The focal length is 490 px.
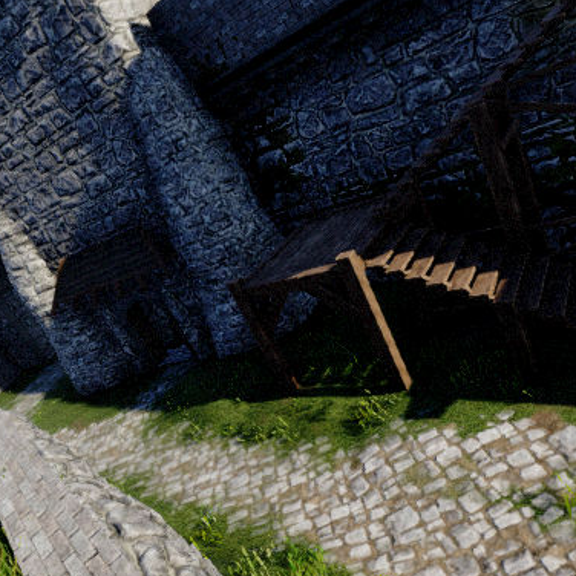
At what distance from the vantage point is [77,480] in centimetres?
625

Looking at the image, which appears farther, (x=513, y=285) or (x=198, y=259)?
(x=198, y=259)

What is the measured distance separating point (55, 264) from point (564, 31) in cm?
1696

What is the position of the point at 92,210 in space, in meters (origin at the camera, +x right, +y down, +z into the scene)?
(-6.64, -2.61, 16.34)

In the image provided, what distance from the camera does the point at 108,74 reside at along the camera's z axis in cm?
1374

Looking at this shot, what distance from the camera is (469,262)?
31.2 feet

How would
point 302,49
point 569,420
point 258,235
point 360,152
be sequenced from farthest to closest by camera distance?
point 258,235, point 360,152, point 302,49, point 569,420

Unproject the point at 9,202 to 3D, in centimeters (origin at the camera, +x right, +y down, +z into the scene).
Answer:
(-1018, -310, 1746)

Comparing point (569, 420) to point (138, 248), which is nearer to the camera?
point (569, 420)

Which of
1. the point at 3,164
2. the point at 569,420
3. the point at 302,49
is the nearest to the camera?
the point at 569,420

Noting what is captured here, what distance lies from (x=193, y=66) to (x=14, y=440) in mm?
12292

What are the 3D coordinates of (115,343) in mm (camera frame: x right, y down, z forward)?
(-6979, 2260, 19330)

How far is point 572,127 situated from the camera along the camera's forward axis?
37.0 ft

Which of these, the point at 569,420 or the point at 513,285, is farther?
the point at 513,285

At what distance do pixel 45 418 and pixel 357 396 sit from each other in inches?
577

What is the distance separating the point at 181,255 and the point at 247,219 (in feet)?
8.46

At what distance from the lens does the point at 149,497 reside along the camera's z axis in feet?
36.1

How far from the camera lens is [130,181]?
601 inches

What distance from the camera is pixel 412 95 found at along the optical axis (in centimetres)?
1247

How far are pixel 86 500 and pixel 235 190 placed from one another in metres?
10.6

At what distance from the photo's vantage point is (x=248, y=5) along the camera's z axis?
1267 centimetres

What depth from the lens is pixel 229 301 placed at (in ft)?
49.7

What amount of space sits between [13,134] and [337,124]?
35.0 feet
